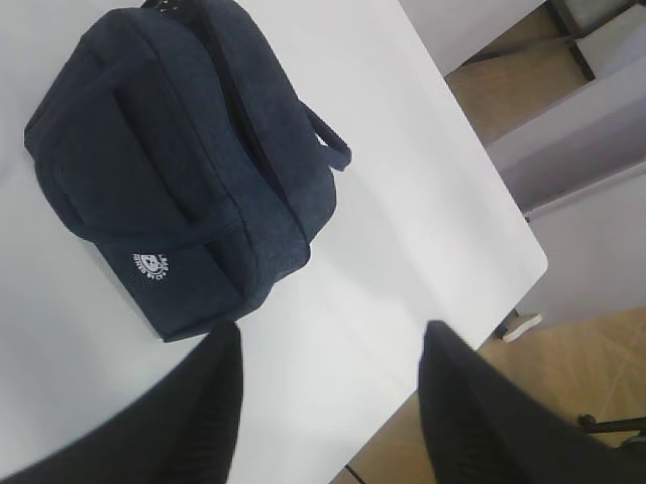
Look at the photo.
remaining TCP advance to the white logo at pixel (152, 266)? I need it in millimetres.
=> Around 231mm.
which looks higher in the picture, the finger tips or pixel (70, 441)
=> The finger tips.
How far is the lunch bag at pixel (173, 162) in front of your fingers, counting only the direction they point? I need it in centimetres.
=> Around 21.2cm.
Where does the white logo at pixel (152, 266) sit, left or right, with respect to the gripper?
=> Left.
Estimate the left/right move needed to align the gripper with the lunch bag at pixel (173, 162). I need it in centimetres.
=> 10.0cm left.
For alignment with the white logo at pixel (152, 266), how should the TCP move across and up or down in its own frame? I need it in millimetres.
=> 129mm left and 88mm down.
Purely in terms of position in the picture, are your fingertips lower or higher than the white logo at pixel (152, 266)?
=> Lower.
